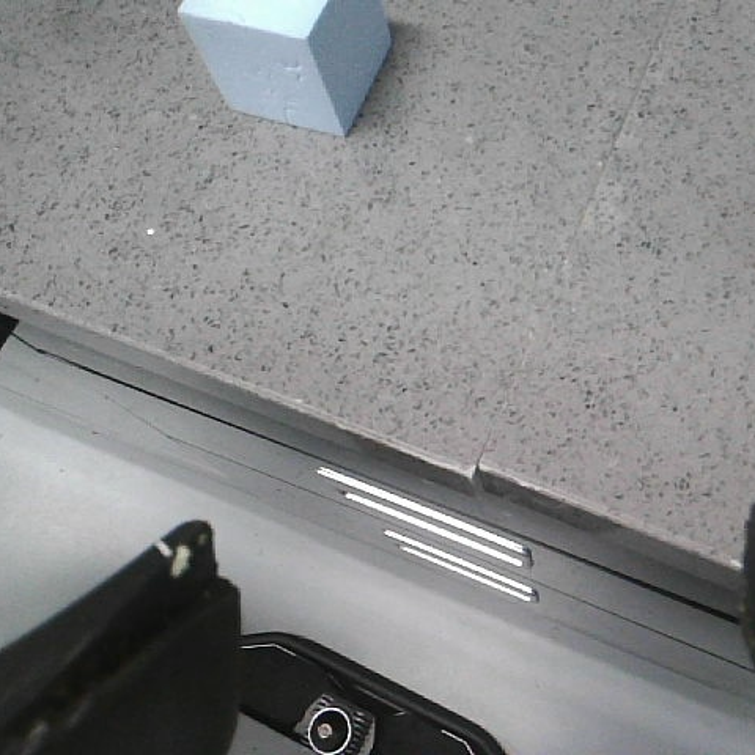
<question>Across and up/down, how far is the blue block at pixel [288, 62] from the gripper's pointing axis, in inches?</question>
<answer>3.1 in left and 2.9 in up</answer>
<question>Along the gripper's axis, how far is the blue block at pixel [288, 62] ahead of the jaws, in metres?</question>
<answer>0.241 m</answer>
